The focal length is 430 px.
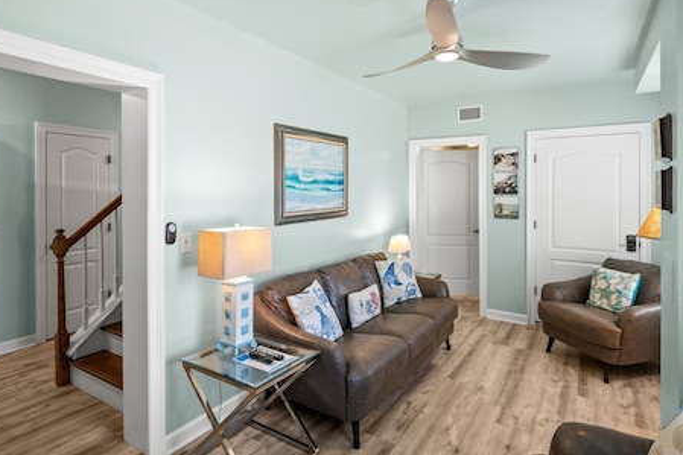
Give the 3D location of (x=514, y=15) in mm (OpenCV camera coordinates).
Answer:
(1098, -1355, 2724)

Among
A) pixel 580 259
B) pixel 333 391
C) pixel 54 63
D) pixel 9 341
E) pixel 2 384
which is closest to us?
pixel 54 63

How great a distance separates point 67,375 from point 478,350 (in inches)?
139

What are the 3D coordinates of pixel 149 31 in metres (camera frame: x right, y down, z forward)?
(-1.07, -1.09, 2.26)

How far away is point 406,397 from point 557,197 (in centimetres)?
286

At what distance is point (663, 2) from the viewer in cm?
234

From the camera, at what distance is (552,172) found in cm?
474

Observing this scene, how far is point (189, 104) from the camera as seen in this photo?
98.8 inches

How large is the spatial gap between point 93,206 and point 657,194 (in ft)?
16.0

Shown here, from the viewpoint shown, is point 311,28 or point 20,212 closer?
point 311,28

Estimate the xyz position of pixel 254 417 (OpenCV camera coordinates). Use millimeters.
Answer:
(-593, 1271, 2913)

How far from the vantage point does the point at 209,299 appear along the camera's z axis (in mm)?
2720

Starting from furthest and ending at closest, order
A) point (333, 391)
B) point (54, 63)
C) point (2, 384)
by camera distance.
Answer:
point (2, 384), point (333, 391), point (54, 63)

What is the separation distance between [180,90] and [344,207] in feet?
6.90

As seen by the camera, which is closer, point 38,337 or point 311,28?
point 311,28

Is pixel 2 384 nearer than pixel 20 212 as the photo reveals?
Yes

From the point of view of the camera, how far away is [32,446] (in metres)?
2.49

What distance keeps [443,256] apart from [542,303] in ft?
7.67

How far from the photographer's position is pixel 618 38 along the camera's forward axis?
3156mm

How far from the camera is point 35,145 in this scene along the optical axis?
3.95 metres

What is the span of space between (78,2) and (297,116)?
1816mm

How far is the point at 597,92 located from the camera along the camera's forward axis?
4451mm

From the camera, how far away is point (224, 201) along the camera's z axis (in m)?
2.81
